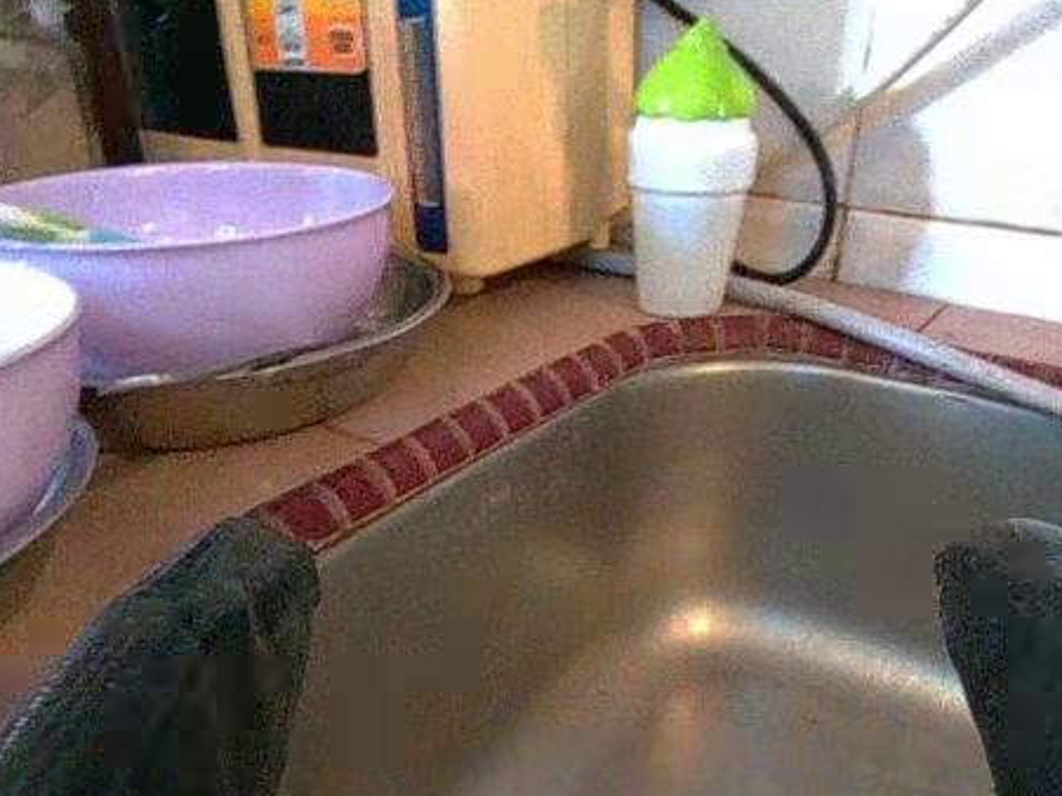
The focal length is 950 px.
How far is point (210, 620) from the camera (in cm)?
7.2
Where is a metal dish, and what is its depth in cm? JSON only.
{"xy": [269, 396], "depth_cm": 28.3}
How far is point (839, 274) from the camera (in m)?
0.46
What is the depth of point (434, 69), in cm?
35.3
